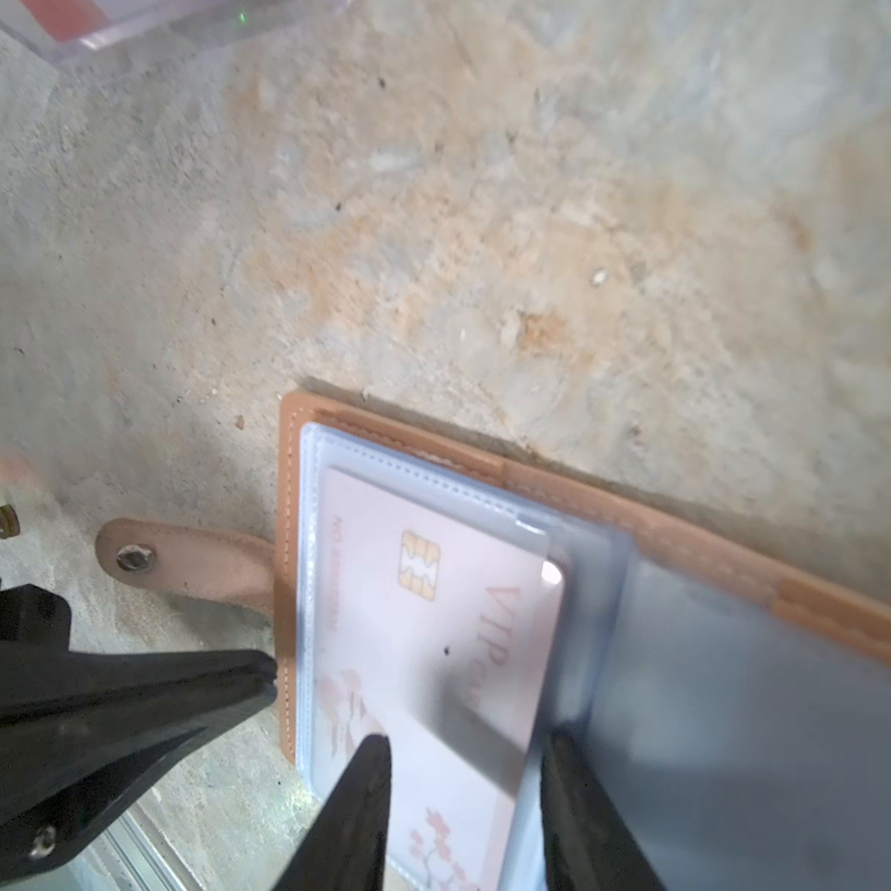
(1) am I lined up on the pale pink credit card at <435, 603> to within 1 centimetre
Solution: Nope.
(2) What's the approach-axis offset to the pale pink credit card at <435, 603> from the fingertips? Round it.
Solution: 2 centimetres.
